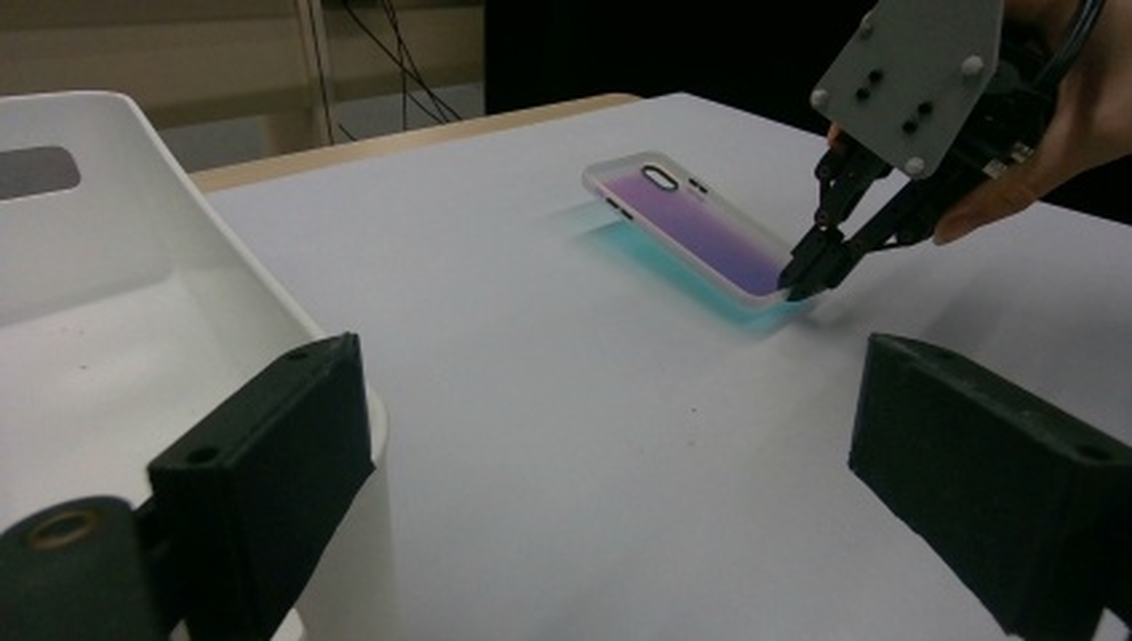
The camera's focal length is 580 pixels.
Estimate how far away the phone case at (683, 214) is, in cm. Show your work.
Real span ≈ 12.9 cm
Opposite edges: (611, 160), (774, 281)
Span in pixels = √((774 − 611)² + (281 − 160)²) = 203 px
Depth = focal length × real span ÷ span in pixels = 580 × 12.9 ÷ 203 = 36.9 cm
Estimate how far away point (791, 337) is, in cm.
31.2
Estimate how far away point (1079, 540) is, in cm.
6.0
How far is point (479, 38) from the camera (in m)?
1.793
